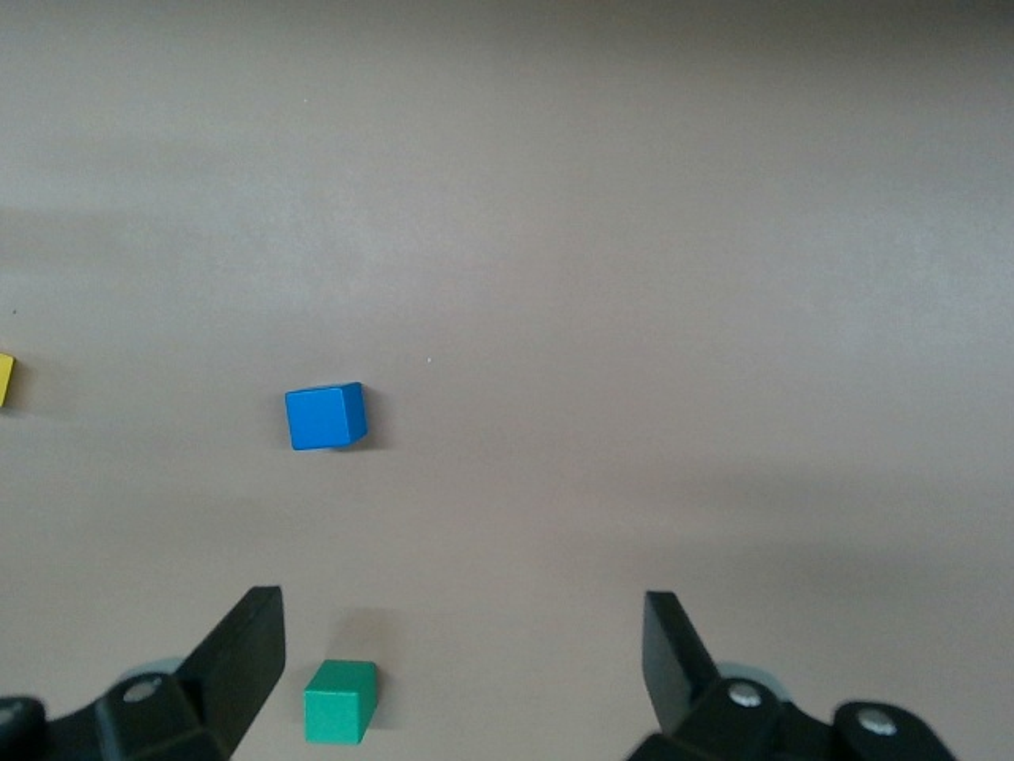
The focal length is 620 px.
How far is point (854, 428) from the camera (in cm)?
52.5
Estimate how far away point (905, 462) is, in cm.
52.5
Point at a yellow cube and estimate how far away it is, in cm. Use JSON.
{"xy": [5, 360], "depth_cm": 55.8}
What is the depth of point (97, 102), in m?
0.54
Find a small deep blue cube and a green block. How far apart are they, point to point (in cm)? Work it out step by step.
Small deep blue cube: at (325, 413), depth ≈ 49.9 cm
Green block: at (339, 696), depth ≈ 52.6 cm
Offset across the image ≈ 24.6 cm
Depth offset = 52.6 - 49.9 = 2.7 cm
Distance = √(offset across the image² + depth offset²) = √(24.6² + 2.7²) = 24.7 cm
